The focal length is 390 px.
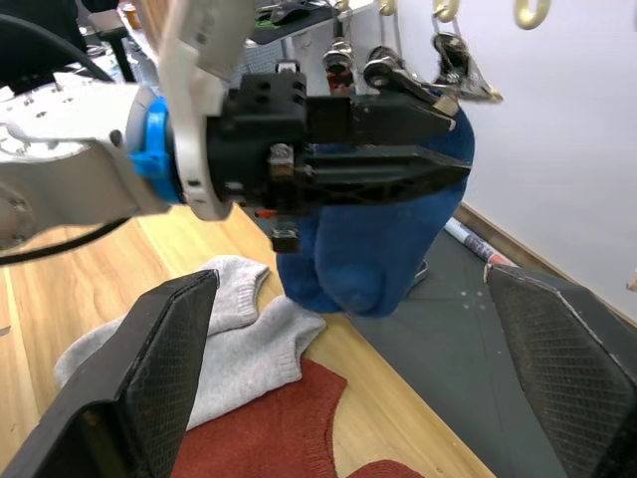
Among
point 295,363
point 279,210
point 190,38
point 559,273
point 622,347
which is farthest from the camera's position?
point 559,273

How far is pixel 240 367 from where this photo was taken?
315 millimetres

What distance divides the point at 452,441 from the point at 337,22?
3.392 ft

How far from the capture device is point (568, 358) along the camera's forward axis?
0.071m

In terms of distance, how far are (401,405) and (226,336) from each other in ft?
0.507

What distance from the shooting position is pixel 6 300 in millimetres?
387

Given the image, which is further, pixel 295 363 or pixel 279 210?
pixel 295 363

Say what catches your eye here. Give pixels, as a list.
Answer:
- blue sock (384, 240)

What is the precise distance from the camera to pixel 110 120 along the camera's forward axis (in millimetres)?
157

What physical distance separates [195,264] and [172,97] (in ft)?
0.935

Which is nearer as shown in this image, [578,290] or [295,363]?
[578,290]

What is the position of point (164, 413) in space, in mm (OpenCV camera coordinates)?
(-28, 32, 69)

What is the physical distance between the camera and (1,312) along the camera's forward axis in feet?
1.242

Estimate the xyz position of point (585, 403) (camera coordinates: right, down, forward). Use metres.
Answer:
(0.046, 0.029, 0.067)

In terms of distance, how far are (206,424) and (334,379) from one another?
0.104 meters

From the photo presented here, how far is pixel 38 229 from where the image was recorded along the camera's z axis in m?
0.179

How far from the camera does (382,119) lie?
0.189m

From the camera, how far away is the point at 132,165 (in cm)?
16.3
